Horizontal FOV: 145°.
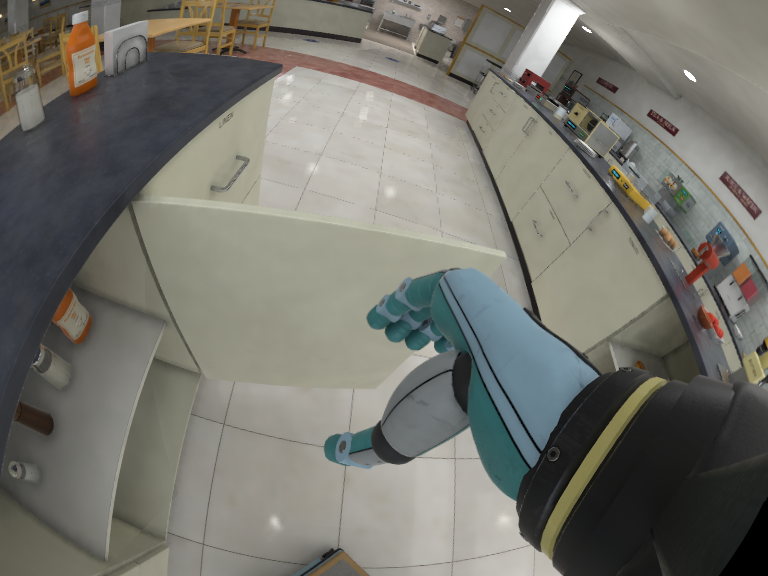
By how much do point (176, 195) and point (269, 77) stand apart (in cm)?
42.8

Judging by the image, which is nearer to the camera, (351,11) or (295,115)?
(295,115)

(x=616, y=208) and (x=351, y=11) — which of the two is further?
(x=351, y=11)

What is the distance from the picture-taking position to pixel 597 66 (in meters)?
4.21

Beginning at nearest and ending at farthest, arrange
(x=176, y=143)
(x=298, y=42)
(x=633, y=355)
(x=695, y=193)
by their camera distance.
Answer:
(x=176, y=143), (x=633, y=355), (x=695, y=193), (x=298, y=42)

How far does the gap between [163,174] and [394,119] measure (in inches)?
117.21

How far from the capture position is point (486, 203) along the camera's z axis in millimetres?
2391

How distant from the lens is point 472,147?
3130mm

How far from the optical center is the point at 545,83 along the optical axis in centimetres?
267.4

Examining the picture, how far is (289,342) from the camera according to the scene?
676 mm

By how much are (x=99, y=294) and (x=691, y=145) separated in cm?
577.6

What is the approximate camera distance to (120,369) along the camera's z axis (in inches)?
18.40

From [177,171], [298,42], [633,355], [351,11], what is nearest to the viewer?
[177,171]

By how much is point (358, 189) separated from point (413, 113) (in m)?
1.99

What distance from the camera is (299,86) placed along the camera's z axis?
8.882ft

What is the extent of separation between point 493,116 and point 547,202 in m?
1.63

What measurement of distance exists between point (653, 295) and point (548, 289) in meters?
0.71

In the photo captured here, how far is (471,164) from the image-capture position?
2.79 metres

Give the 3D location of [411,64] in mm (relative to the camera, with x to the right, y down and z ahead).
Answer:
(606, -4927, 5426)

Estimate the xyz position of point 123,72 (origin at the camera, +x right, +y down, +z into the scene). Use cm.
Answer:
(-68.3, -56.5, 43.7)

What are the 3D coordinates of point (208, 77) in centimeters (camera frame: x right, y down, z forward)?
(-40.6, -48.7, 50.1)

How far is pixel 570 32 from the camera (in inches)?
157.50

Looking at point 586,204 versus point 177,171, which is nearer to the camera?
point 177,171
